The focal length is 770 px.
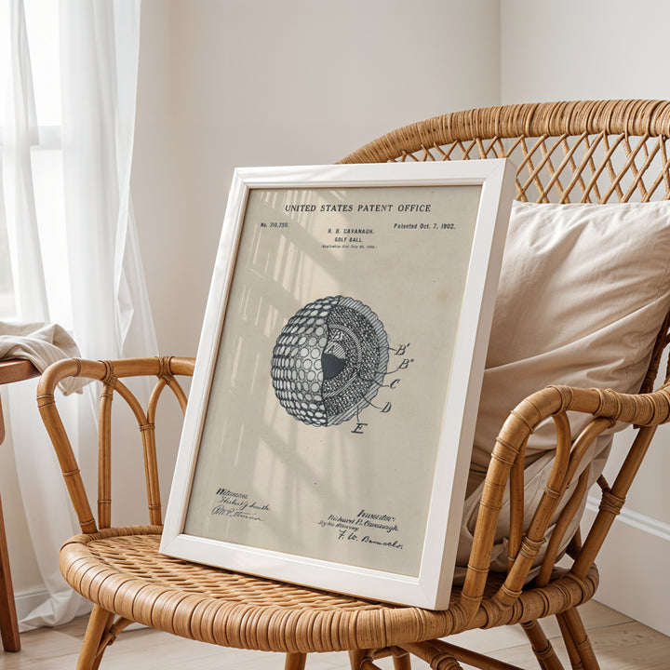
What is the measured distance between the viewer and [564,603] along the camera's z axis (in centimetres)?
90

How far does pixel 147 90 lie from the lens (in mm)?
1820

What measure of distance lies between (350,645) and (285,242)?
1.74 feet

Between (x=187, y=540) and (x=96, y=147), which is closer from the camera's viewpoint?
(x=187, y=540)

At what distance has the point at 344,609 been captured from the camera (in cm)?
82

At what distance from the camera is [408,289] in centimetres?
95

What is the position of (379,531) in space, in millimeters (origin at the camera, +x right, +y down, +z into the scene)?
(51, 227, 887)

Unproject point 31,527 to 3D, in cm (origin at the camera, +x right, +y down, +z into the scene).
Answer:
(-67, 42, 170)

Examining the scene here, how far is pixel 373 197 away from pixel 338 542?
44 centimetres

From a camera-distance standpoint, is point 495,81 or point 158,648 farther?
point 495,81

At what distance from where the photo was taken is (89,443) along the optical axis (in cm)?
175

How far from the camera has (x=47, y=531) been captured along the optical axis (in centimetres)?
171

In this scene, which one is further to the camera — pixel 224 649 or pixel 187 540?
pixel 224 649

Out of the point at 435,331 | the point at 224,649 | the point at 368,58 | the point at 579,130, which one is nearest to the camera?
the point at 435,331

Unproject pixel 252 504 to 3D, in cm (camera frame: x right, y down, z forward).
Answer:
(-10, 22, 98)

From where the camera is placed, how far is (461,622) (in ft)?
2.65

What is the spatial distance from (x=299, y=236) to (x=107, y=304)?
82 centimetres

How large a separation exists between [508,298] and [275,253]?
12.8 inches

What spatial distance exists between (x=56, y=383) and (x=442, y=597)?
0.60m

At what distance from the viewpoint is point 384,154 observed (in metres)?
1.53

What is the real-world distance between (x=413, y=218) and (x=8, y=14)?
1.11 m

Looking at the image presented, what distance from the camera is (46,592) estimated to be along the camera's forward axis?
1.76 meters

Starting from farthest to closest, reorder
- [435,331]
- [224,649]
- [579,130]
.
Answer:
1. [224,649]
2. [579,130]
3. [435,331]
